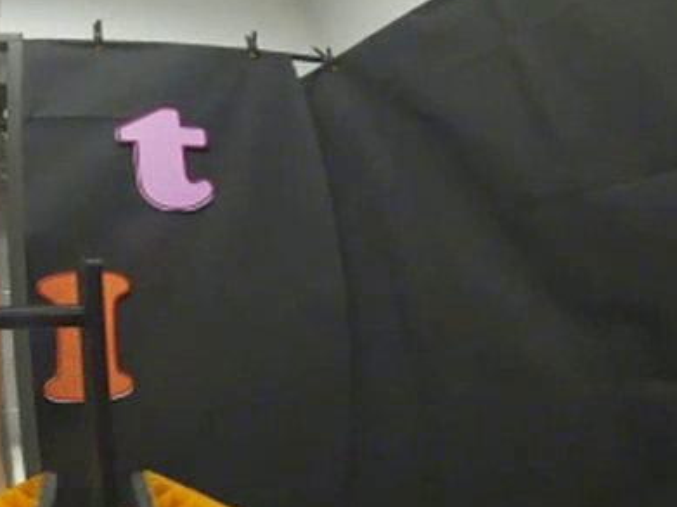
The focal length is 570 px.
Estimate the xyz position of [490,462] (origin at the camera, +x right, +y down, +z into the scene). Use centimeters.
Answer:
(33.1, 42.6, 97.6)

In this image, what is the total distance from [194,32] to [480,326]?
179.4 centimetres

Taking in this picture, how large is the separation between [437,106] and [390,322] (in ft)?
1.715

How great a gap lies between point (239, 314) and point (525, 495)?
72.5cm

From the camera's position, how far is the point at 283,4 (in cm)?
242.4

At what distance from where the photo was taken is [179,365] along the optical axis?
105.1cm

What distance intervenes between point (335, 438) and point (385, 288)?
394 mm

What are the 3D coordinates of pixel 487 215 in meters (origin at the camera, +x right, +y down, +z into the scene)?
(0.297, -0.080, 1.054)

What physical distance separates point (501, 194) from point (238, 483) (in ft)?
2.745

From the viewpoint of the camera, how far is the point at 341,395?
1.235 meters

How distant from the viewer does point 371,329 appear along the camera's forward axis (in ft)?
4.072

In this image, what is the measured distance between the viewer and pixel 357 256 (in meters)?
1.285

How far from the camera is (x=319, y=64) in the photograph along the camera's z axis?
4.980 feet

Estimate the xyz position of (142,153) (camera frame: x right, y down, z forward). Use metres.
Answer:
(-0.407, -0.247, 1.107)

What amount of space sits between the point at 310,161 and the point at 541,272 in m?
0.634

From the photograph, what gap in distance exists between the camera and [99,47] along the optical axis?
1145 millimetres

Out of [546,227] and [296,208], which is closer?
[546,227]

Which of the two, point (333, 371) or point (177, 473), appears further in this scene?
point (333, 371)

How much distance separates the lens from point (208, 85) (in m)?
1.258

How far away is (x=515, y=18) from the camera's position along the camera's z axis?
0.993 m

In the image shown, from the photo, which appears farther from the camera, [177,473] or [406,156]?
[406,156]
